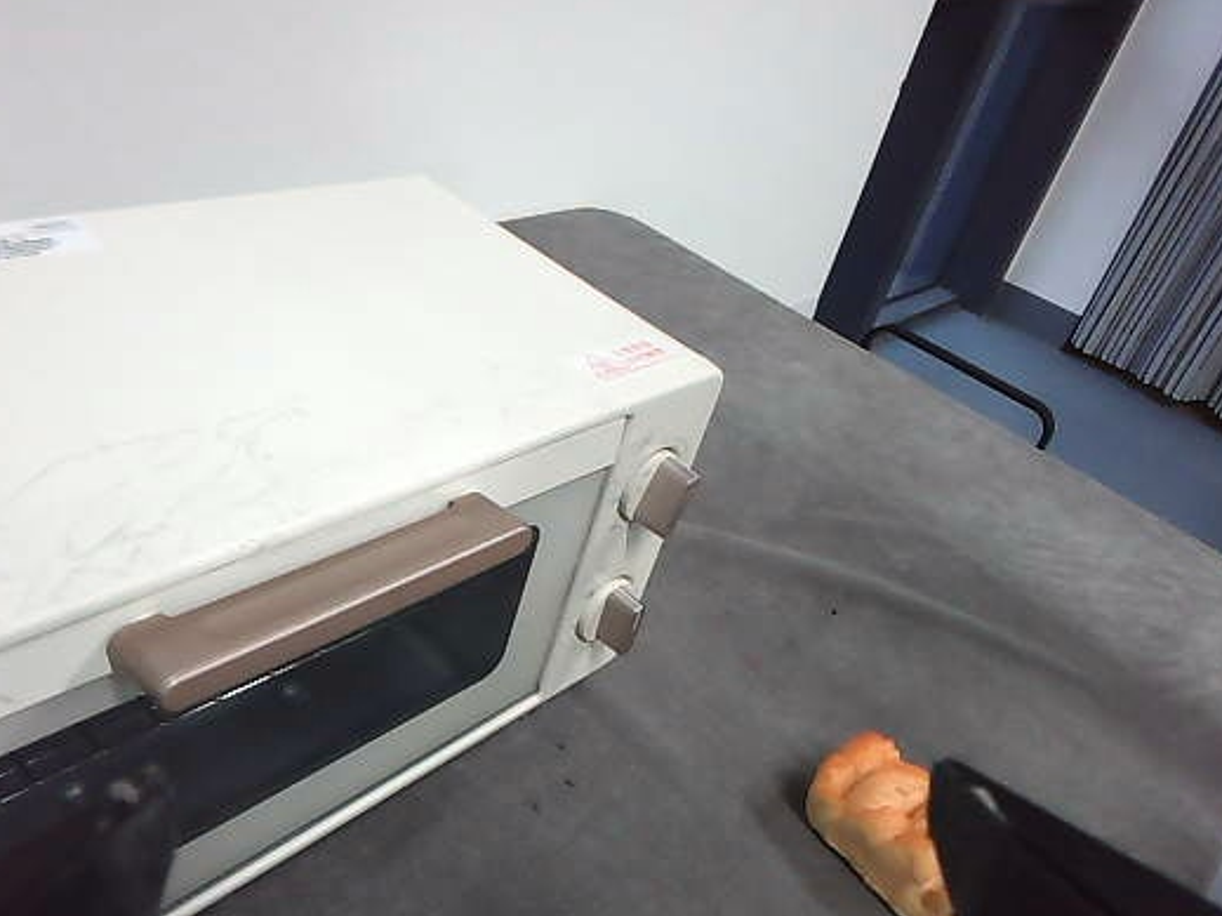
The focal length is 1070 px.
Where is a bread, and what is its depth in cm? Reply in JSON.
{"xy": [869, 797], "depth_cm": 51.8}
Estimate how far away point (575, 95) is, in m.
1.052
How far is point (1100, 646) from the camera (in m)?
0.737
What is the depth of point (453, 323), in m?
0.432
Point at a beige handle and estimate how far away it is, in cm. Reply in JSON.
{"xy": [194, 655], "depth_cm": 28.0}
